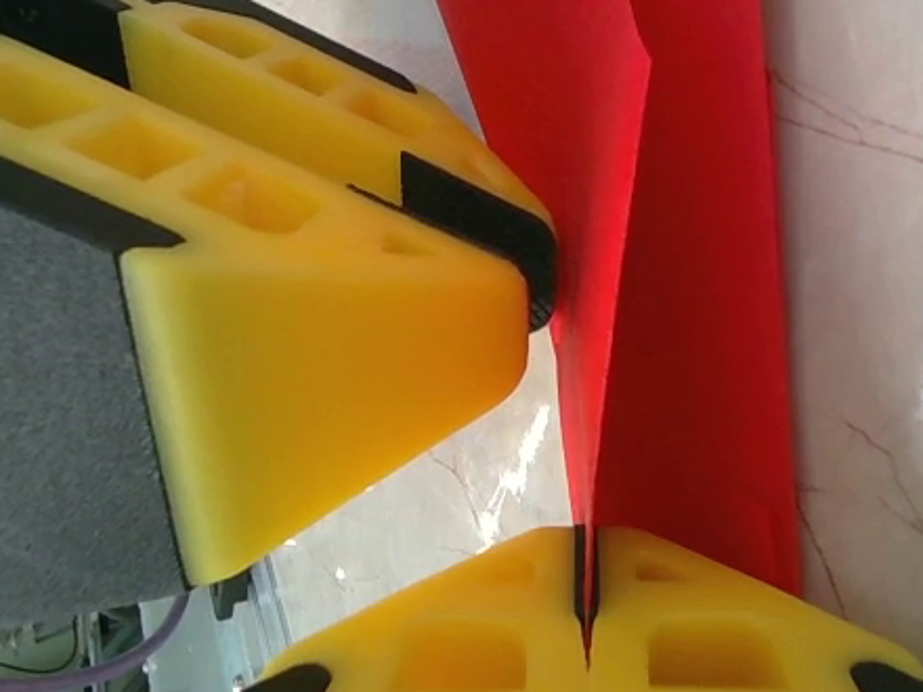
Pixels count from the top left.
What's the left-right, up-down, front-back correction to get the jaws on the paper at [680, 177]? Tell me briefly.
I'd say 9 mm to the right, 43 mm up and 13 mm forward.
